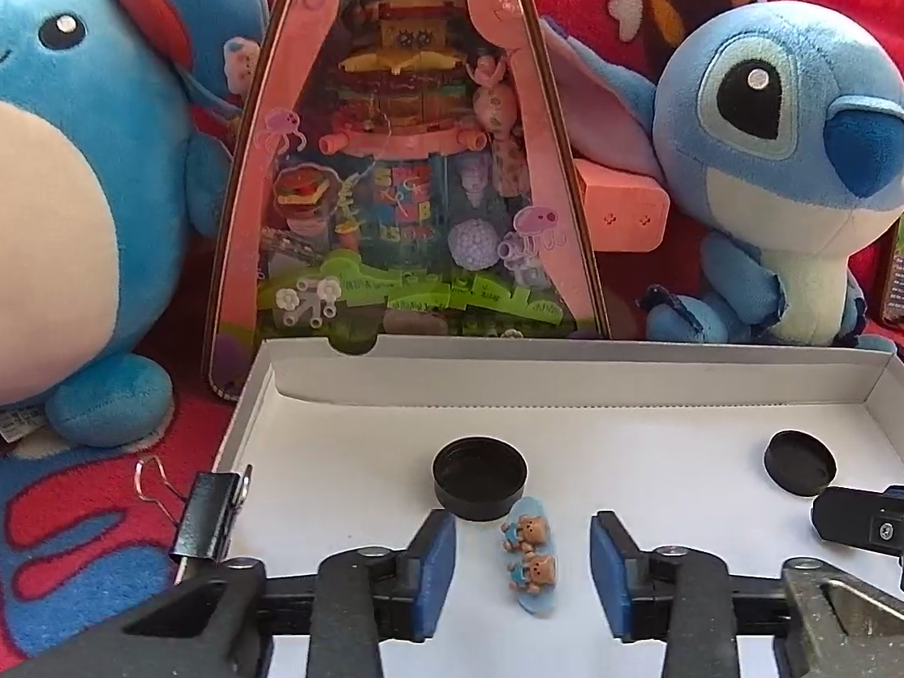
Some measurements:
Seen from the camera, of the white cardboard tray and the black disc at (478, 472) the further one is the white cardboard tray.
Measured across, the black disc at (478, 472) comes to 33 millimetres.
